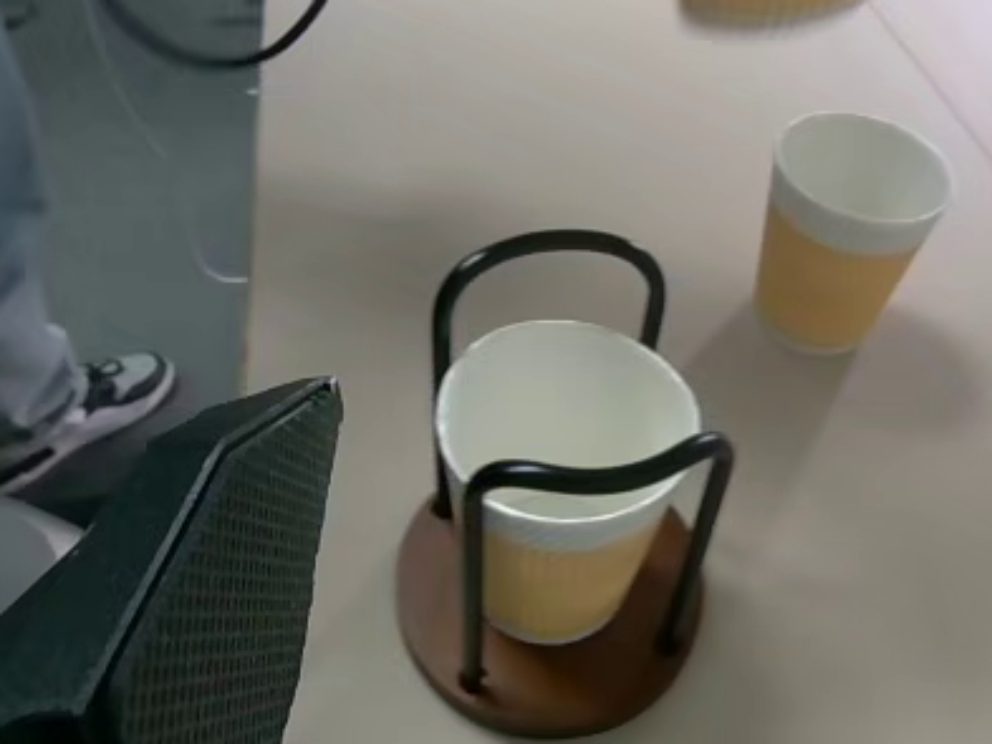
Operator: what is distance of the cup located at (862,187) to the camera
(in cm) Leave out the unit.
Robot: 42.7
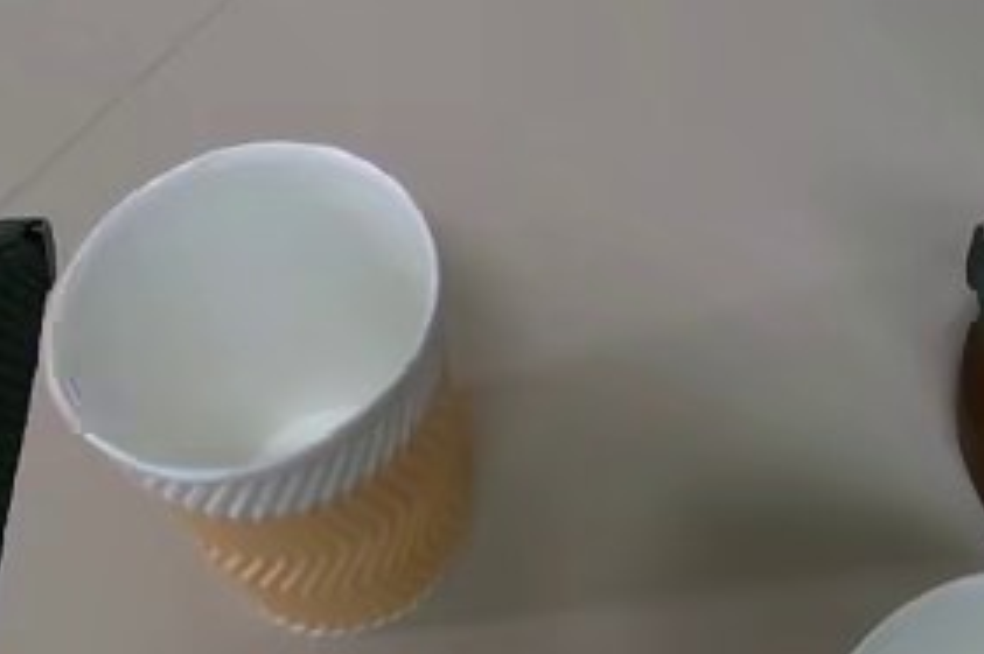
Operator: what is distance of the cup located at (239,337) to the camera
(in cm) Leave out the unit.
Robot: 28.8
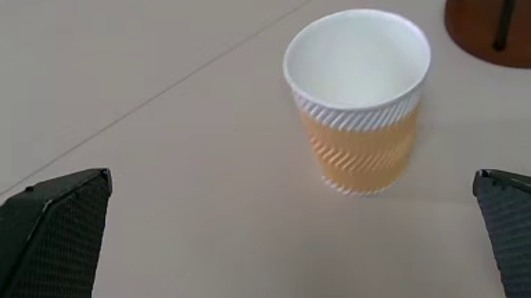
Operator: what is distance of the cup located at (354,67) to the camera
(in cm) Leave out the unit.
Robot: 30.7
